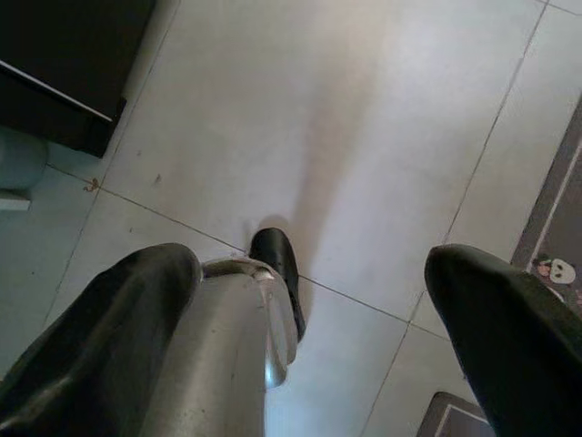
Range to pixel (546, 125)? Answer in a sentence.
The camera sees pixel (546, 125) at a depth of 23.2 inches.
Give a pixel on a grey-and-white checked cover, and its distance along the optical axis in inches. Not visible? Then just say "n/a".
n/a
How far apart, point to point, are pixel (426, 359) and pixel (116, 127)? Answer in a sentence.
A straight line from pixel (426, 359) to pixel (116, 127) would be 25.9 inches long.
